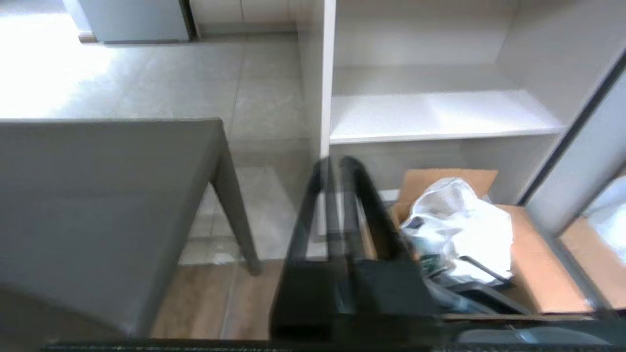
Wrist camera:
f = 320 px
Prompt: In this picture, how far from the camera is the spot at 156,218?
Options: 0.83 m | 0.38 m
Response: 0.38 m

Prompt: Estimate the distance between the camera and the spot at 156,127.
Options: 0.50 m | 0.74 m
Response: 0.50 m

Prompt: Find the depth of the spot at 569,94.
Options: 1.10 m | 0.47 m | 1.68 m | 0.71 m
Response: 0.71 m

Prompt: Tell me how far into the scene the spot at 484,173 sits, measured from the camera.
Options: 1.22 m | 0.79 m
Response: 0.79 m

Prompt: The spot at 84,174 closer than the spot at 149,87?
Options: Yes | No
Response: Yes

